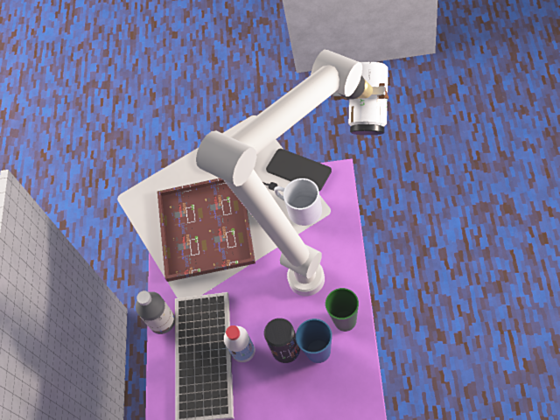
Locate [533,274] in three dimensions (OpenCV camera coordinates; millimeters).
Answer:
(864, 219, 2649)

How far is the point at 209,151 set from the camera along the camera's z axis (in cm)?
120.7

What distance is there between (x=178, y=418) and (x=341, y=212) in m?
0.63

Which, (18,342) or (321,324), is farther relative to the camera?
(18,342)

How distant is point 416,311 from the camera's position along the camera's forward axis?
264.4 cm

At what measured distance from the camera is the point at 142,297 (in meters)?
1.73

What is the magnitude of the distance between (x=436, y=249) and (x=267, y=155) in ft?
3.12

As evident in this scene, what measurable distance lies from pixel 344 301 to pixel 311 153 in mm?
1316

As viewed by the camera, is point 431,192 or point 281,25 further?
point 281,25

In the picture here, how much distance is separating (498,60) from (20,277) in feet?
6.73

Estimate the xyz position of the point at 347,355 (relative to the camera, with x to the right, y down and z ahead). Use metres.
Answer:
(0.153, 0.329, 1.757)

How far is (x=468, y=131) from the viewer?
9.702 feet

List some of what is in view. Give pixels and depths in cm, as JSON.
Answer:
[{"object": "jar", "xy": [371, 107], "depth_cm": 166.1}, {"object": "can", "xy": [282, 340], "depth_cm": 166.7}]

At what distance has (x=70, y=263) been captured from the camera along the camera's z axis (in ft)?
7.57

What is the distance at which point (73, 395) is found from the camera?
7.239 feet

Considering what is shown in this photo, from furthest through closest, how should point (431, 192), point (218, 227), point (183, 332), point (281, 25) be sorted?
point (281, 25) > point (431, 192) > point (218, 227) > point (183, 332)

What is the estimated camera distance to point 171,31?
3.42 metres

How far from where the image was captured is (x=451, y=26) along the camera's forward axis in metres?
3.21
